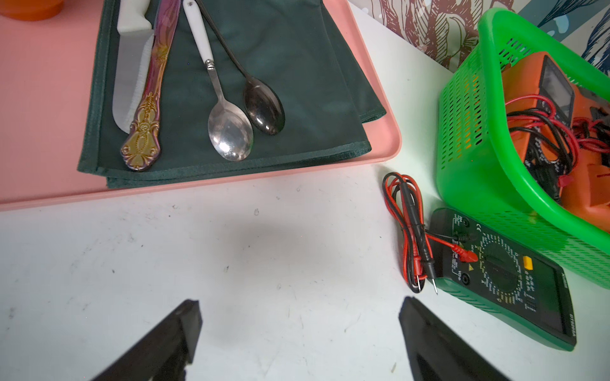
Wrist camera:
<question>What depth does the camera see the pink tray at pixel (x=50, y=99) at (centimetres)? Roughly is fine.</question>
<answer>about 17 cm</answer>
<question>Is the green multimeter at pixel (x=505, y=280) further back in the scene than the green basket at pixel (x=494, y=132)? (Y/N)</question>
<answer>Y</answer>
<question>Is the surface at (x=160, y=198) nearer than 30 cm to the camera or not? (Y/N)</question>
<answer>Y</answer>
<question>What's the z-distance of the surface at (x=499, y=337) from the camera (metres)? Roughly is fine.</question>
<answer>about 0.22 m</answer>
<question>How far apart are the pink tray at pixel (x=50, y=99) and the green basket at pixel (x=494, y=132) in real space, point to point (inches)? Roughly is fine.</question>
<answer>about 14 in</answer>
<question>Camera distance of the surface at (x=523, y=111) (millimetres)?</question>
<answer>about 211 mm</answer>
